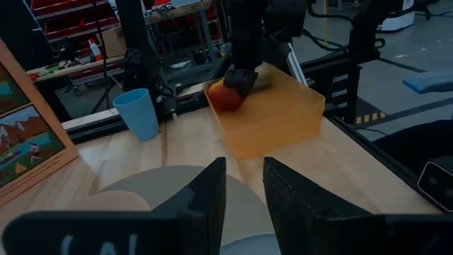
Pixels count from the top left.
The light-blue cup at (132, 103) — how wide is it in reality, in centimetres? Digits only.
7.0
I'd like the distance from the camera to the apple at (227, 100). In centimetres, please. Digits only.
52.3
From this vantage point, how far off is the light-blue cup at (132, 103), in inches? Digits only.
18.9
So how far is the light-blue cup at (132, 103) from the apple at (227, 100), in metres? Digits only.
0.204
